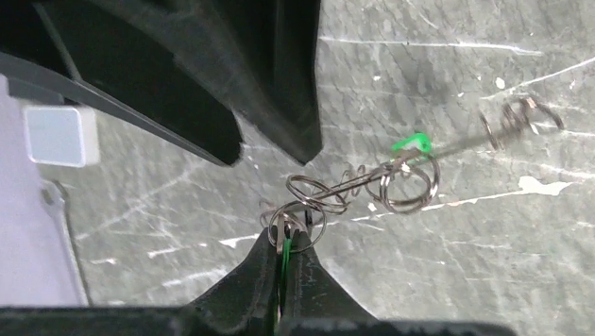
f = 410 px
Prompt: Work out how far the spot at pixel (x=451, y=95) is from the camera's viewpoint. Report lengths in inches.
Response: 12.6 inches from the camera.

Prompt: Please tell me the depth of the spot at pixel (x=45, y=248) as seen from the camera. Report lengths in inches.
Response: Close to 21.7 inches.

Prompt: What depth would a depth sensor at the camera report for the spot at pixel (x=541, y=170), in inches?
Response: 11.8 inches, roughly.

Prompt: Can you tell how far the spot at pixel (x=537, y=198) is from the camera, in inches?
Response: That's 11.9 inches.

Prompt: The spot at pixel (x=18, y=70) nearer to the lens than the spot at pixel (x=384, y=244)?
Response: Yep

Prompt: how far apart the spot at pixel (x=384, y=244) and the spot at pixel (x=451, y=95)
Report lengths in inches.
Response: Around 5.5 inches, point to point.

